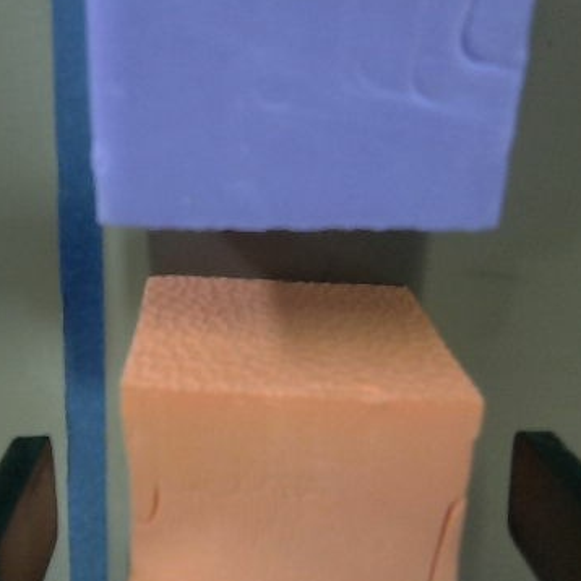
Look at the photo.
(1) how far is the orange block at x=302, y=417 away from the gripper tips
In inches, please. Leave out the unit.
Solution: 1.6
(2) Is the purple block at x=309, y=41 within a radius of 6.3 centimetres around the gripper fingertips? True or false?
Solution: false
